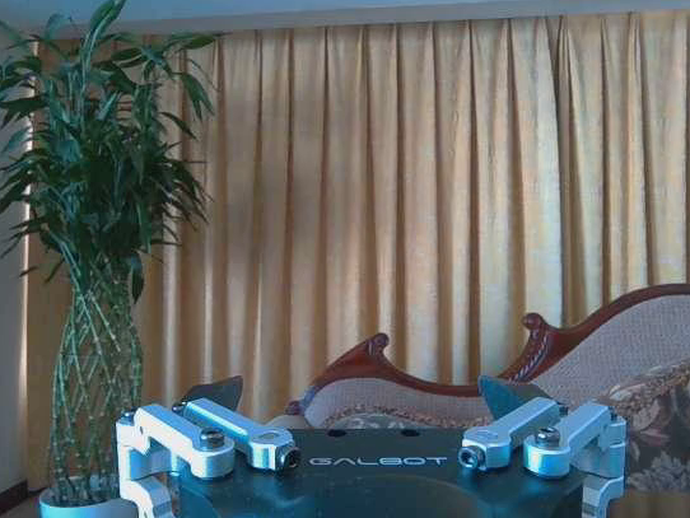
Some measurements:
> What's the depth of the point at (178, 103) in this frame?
~252 cm
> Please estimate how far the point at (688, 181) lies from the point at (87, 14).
~283 cm
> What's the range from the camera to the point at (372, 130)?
~244 cm
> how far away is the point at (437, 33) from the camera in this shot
~244 cm
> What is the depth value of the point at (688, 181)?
~234 cm
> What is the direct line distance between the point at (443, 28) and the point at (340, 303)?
~142 cm
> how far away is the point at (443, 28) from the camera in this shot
~244 cm
